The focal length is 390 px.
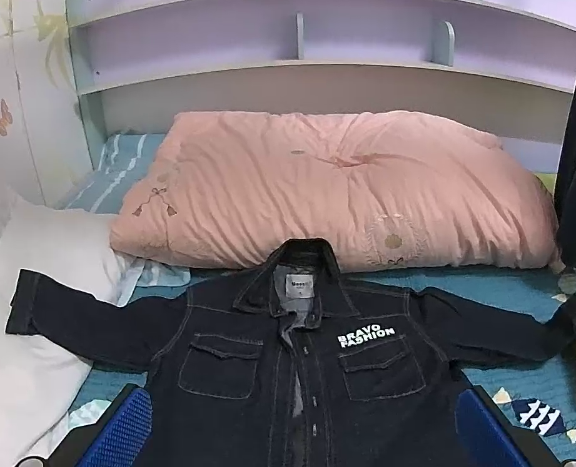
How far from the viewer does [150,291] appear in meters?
0.81

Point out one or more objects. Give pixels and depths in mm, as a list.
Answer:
- dark jacket (298,409): 539 mm
- big pink quilt (334,190): 861 mm

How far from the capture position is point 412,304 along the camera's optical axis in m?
0.73

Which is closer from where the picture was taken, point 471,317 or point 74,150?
point 471,317

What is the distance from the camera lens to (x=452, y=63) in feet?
3.83

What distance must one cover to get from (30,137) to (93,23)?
1.699 feet

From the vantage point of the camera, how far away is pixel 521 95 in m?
1.21

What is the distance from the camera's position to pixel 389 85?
123.0 cm

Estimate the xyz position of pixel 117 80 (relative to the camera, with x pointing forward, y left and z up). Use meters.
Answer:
(1.295, 0.657, 0.614)

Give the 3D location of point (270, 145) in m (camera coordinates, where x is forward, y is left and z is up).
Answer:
(0.998, 0.047, 0.236)

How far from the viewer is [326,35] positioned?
122.2 cm

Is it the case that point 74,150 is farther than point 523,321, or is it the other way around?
point 74,150

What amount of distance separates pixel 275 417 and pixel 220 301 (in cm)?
29.1

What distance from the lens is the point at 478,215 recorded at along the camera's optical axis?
0.81m

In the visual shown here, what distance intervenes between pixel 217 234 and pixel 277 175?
21.4 centimetres

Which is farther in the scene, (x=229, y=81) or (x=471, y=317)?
(x=229, y=81)

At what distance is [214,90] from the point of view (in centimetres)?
128.8

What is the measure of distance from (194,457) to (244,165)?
0.68 metres
